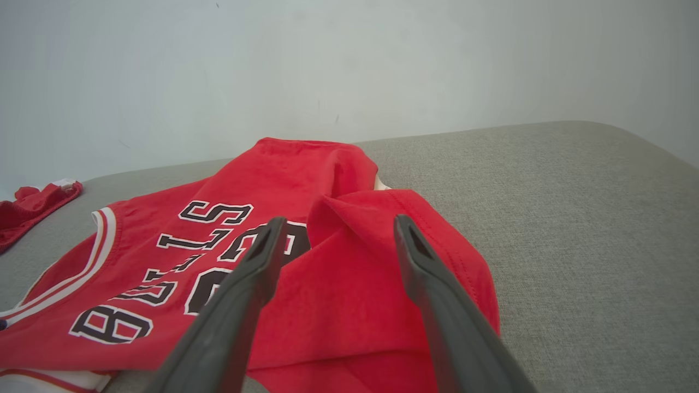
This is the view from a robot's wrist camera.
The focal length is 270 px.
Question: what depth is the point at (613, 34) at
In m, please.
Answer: 0.411 m

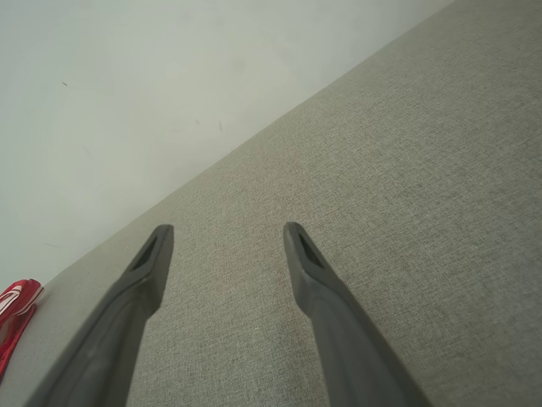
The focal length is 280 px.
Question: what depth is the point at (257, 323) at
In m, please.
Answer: 0.179 m

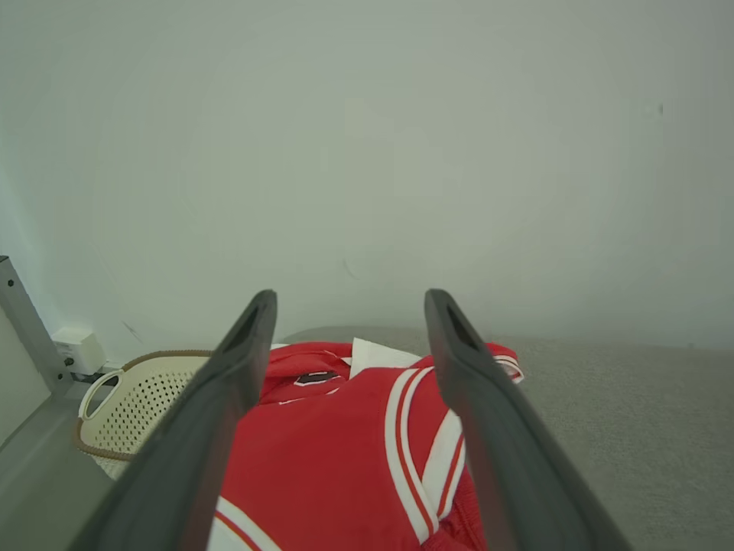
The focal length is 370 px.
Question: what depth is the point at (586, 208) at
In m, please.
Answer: 0.473 m

